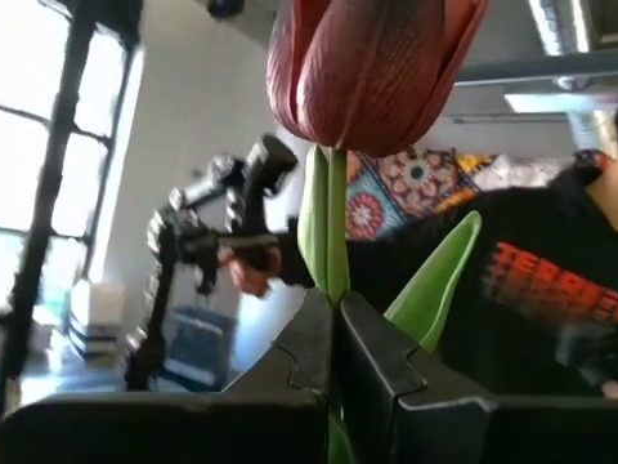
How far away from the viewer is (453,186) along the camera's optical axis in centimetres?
164.5

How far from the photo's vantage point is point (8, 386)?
661 millimetres

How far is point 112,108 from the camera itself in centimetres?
267.7

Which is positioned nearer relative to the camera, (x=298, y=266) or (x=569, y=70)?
(x=298, y=266)

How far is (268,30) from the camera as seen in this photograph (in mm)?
2850

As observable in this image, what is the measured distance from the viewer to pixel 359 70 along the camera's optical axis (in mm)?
97

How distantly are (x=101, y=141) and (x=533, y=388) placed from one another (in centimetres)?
287.8

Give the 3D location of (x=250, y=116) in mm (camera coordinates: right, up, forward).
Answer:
(-434, 849, 3064)

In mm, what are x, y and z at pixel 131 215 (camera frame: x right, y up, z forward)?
(-1187, 108, 2752)

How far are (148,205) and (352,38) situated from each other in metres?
2.920

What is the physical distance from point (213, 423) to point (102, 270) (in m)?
2.993

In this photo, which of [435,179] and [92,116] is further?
[92,116]

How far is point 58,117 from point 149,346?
0.455 metres

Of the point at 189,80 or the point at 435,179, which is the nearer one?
the point at 435,179

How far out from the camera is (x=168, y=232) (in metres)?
0.796

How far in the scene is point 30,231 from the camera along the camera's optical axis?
2.121 ft

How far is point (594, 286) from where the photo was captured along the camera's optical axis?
57.4cm
